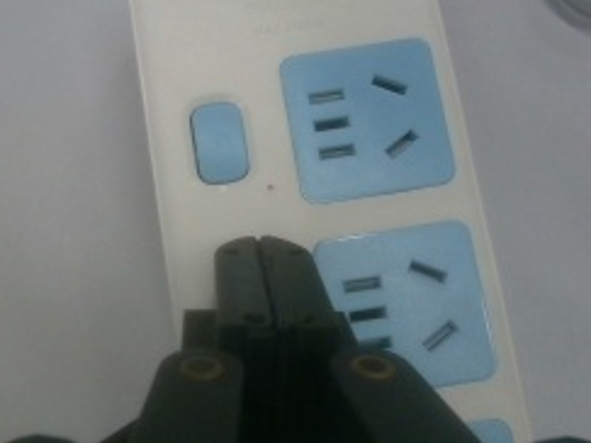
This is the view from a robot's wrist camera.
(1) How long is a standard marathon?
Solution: About 42.2 kilometres
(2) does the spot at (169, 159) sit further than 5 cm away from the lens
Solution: Yes
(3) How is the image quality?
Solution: The image is dim, slightly blurry and low in contrast.
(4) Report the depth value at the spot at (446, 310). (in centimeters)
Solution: 11.7 cm
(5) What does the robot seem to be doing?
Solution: The gripper, with its jaws closed, is positioned over the device, perhaps to press something on it.
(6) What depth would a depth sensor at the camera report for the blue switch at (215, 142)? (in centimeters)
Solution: 11.6 cm
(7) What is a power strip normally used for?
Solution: Powering several electrical devices
